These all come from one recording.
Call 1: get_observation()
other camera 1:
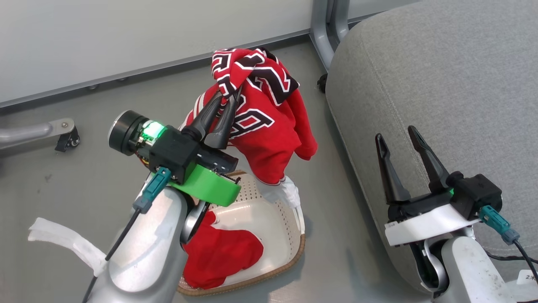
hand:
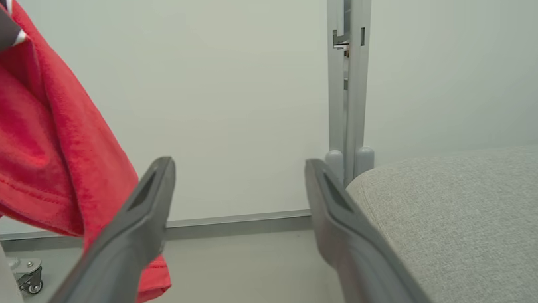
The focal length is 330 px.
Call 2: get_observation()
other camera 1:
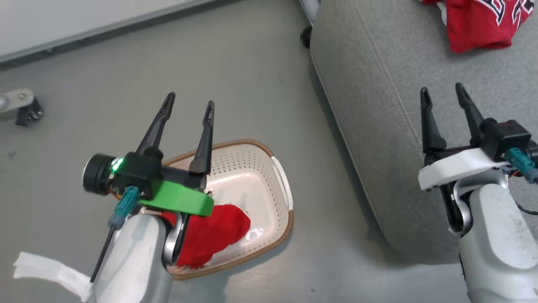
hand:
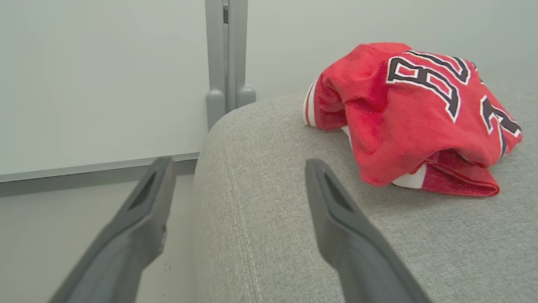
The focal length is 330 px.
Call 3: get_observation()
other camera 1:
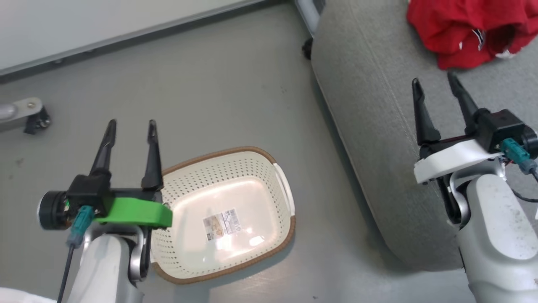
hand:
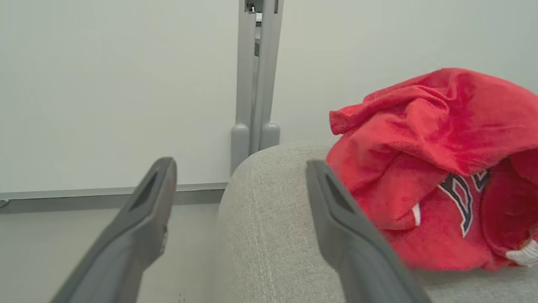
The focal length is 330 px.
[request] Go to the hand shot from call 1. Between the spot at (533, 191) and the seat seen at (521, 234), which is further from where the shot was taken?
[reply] The spot at (533, 191)
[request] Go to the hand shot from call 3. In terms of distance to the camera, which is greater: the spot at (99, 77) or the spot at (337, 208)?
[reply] The spot at (99, 77)
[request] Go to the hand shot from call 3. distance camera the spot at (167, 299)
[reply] Roughly 0.589 m
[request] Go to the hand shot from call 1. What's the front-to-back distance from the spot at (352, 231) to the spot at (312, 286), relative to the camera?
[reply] Roughly 0.630 m
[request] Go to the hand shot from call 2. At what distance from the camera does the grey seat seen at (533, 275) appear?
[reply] Roughly 0.216 m
